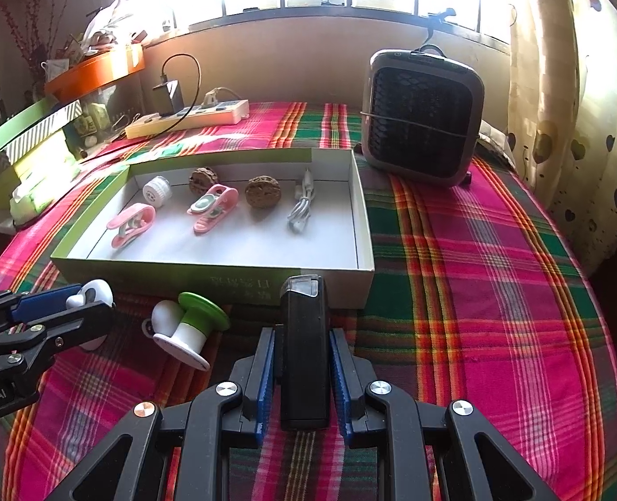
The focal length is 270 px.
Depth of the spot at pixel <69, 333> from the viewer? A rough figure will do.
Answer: About 9 cm.
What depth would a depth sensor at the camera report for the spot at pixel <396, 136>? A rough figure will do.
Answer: About 24 cm.
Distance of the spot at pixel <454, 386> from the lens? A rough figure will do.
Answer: About 12 cm.
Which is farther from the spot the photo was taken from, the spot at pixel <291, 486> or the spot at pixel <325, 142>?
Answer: The spot at pixel <325, 142>.
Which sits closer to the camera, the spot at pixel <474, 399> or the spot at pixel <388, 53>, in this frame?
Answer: The spot at pixel <474, 399>.
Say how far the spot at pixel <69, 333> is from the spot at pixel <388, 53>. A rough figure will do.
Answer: About 31 cm.
